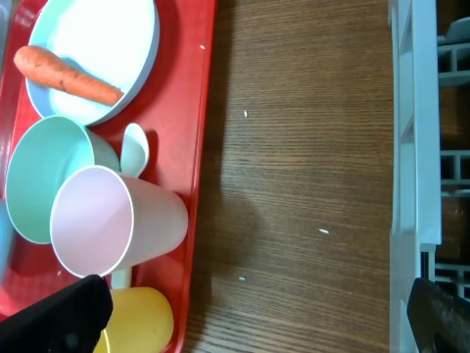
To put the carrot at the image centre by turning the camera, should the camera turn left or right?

left

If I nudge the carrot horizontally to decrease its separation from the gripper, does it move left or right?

right

